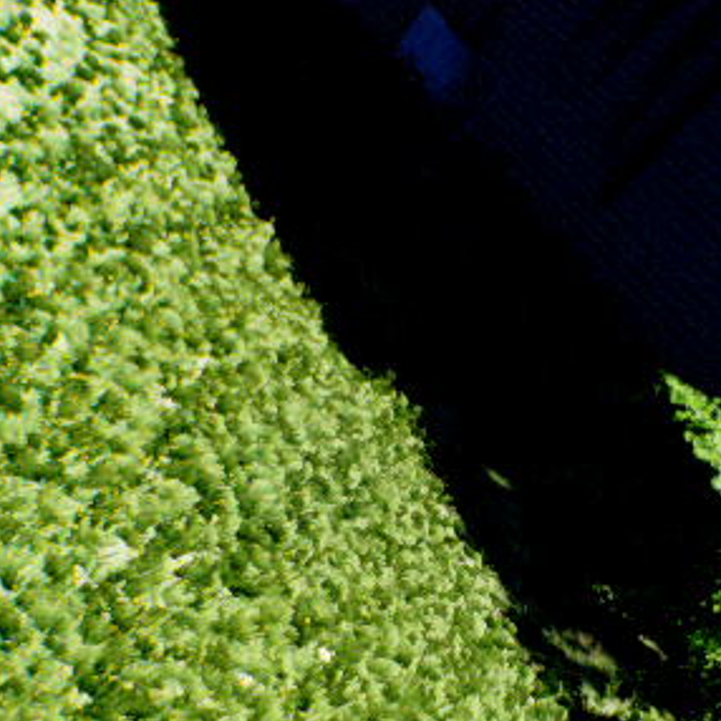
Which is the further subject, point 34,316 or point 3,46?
point 3,46

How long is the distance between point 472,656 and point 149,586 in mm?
1804

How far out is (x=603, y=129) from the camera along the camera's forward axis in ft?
39.4

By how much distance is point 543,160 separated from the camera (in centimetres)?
1265

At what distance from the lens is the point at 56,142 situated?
14.0 ft

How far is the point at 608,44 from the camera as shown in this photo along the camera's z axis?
41.3 ft

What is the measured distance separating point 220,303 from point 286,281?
1165 mm

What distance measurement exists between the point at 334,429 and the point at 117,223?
130 cm

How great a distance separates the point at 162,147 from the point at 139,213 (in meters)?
1.21

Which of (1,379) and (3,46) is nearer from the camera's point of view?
(1,379)

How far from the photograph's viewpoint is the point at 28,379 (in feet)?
9.01

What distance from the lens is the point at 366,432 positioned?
4.50 m

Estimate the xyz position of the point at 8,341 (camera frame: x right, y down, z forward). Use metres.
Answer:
(-1.06, -0.02, 2.86)

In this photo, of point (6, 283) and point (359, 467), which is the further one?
point (359, 467)

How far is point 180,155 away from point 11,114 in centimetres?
137

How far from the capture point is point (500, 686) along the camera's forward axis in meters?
3.62

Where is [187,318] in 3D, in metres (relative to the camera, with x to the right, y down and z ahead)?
(-0.71, -0.14, 3.83)

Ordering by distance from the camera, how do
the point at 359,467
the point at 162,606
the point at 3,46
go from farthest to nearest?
1. the point at 3,46
2. the point at 359,467
3. the point at 162,606

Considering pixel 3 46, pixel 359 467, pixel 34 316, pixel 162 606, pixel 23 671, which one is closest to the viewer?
pixel 23 671

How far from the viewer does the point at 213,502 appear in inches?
116

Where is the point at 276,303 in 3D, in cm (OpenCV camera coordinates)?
(-43, -27, 482)

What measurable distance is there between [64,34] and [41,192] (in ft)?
8.25

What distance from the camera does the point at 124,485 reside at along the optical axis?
2.73 metres
